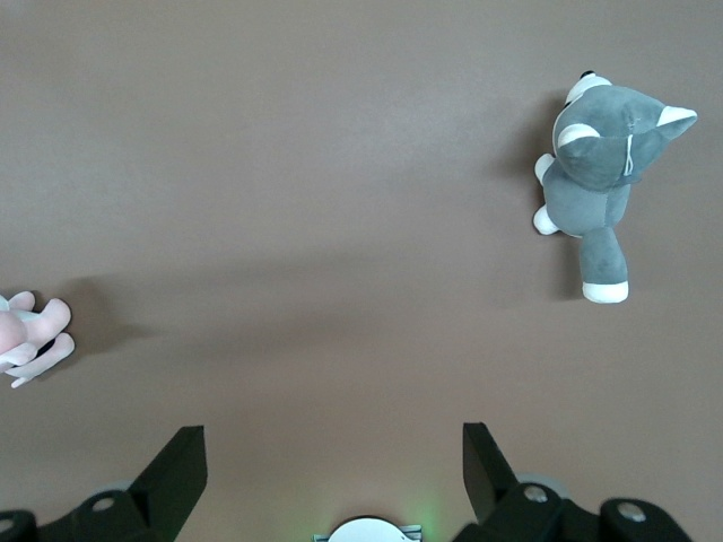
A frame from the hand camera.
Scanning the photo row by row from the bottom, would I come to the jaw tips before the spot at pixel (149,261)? Yes.
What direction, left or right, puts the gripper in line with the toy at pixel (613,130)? Right, judging by the image.
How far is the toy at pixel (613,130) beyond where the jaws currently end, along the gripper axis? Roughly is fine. Still 0.31 meters.
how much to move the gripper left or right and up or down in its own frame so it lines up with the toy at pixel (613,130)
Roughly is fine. Move the gripper 0.27 meters right and 0.17 meters up.
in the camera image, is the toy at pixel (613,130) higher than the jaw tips Yes.
